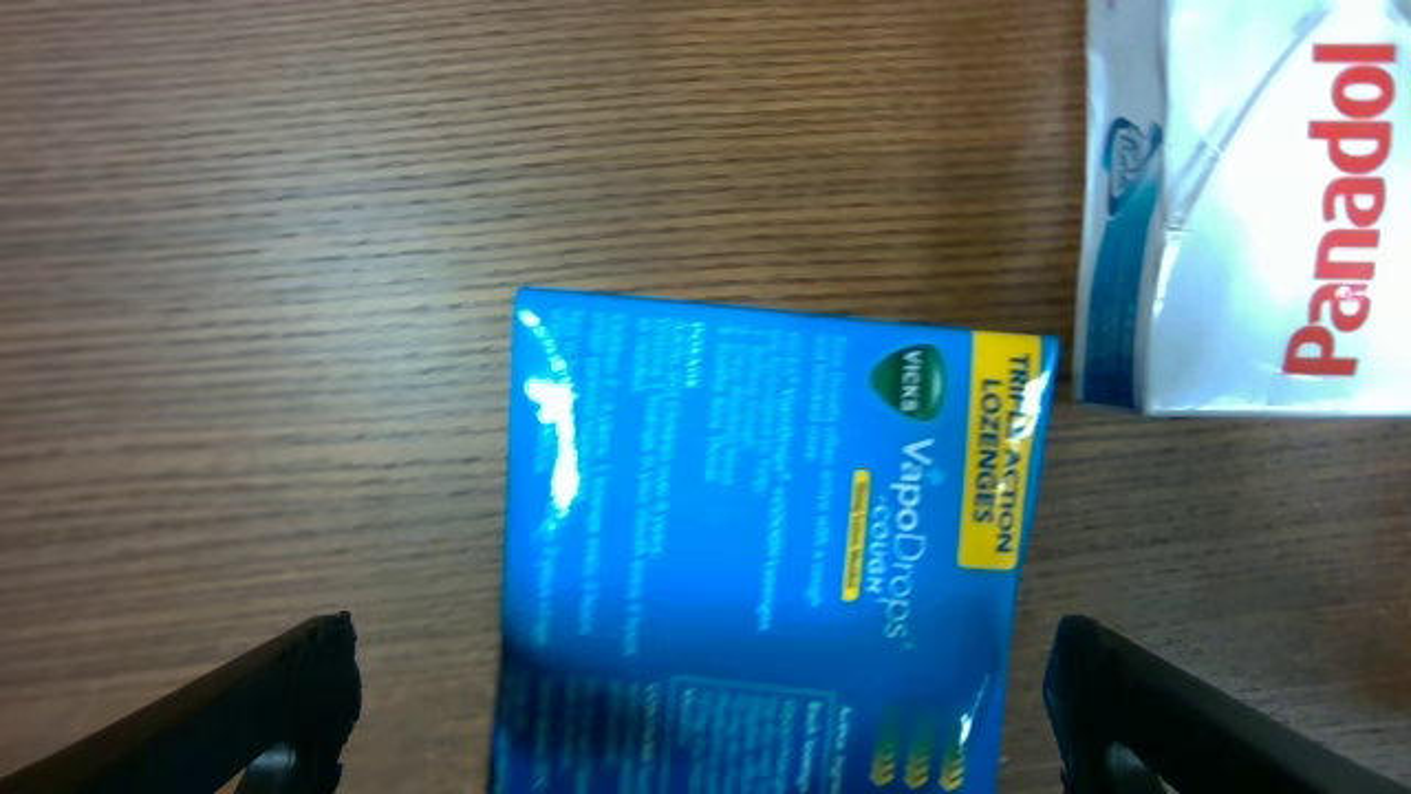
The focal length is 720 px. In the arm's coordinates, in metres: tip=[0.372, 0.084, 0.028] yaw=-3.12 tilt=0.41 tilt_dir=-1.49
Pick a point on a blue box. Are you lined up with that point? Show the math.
Blue box: pixel (777, 462)
Spot straight below the gripper: (701, 633)
Error right in the picture: about 0.011 m
Error up in the picture: about 0.025 m
Picture right, in the arm's axes = (cos(yaw), sin(yaw)) = (cos(-3.12), sin(-3.12)) = (-1.000, -0.022)
Picture up, in the arm's axes = (-sin(yaw), cos(yaw)) = (0.022, -1.000)
Move = error right * picture right + error up * picture up = 0.011 * (-1.000, -0.022) + 0.025 * (0.022, -1.000) = (-0.010, -0.025) m
Goal = tip + move = (0.372, 0.084) + (-0.010, -0.025) = (0.362, 0.059) m
Distance to move = sqrt((-0.010)^2 + (-0.025)^2) = 0.027 m
Lined up (within 0.02 m)? 0.027 >= 0.02, so no
